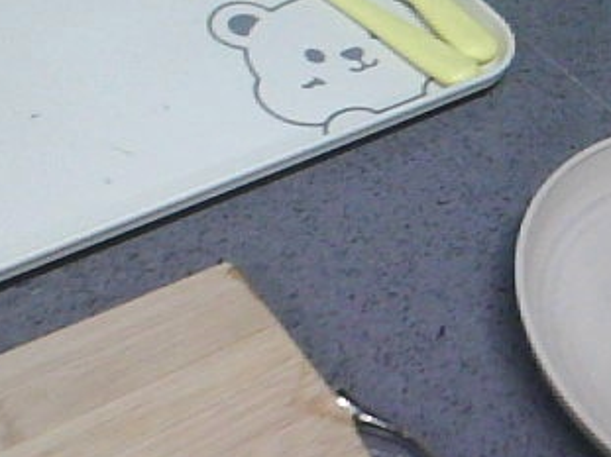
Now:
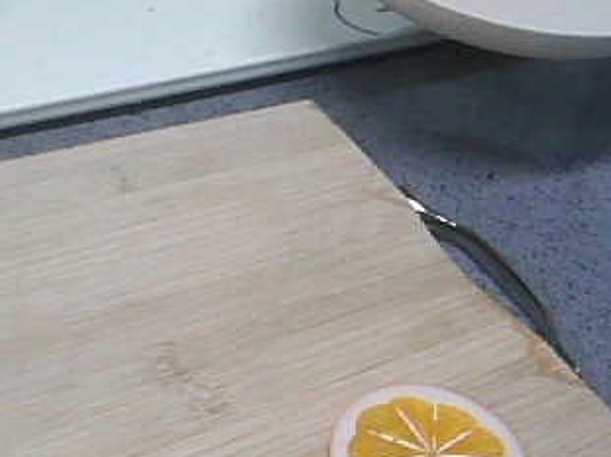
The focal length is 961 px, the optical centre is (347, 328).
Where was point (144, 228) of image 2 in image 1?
out of view
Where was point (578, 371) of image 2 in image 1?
out of view
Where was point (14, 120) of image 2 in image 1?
out of view
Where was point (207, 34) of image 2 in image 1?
[104, 148]
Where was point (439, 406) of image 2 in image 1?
out of view
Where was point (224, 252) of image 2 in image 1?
out of view
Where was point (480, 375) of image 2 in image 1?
out of view
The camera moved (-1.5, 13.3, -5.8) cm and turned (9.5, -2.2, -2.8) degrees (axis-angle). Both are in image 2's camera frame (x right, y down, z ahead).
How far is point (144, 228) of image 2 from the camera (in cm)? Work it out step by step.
In image 1: out of view, so can't triangulate
Depth ≈ 34.7 cm
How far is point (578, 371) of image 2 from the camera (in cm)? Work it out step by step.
In image 1: out of view, so can't triangulate
Depth ≈ 33.1 cm
